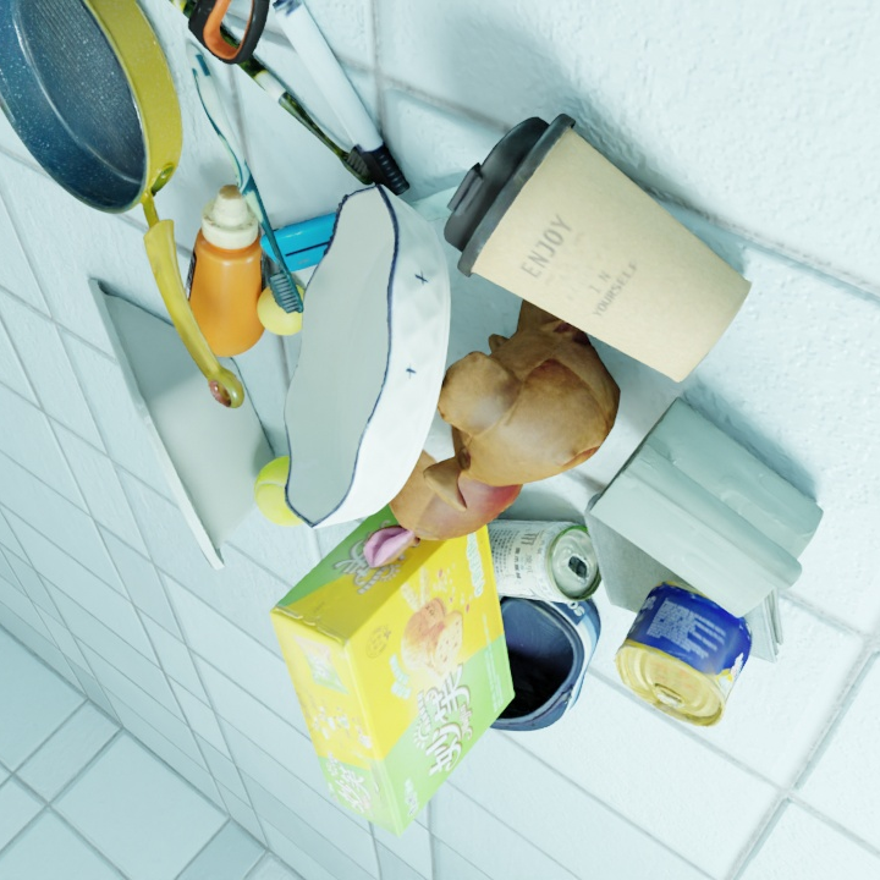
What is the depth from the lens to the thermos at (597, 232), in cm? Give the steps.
Opposite edges: (480, 162), (699, 363)
Physical size across the line of sight ~ 14.8 cm
Size in the image = sqrt((699 - 480)**2 + (363 - 162)**2) = 297 px
Focal length ~ 1120 px
Distance from the camera = focal length * physical size / size in the image = 1120 * 14.8 / 297 = 55.8 cm
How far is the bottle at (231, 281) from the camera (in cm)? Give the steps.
Opposite edges: (225, 185), (227, 357)
Physical size across the line of sight ~ 12.9 cm
Size in the image = sqrt((227 - 225)**2 + (357 - 185)**2) = 172 px
Distance from the camera = focal length * physical size / size in the image = 1120 * 12.9 / 172 = 84.0 cm
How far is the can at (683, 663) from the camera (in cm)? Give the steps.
Opposite edges: (630, 627), (735, 680)
Physical size across the line of sight ~ 7.5 cm
Size in the image = sqrt((735 - 630)**2 + (680 - 627)**2) = 118 px
Distance from the camera = focal length * physical size / size in the image = 1120 * 7.5 / 118 = 71.2 cm
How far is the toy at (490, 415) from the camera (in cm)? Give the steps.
Opposite edges: (364, 556), (595, 349)
Physical size across the line of sight ~ 19.1 cm
Size in the image = sqrt((595 - 364)**2 + (556 - 349)**2) = 310 px
Distance from the camera = focal length * physical size / size in the image = 1120 * 19.1 / 310 = 69.0 cm
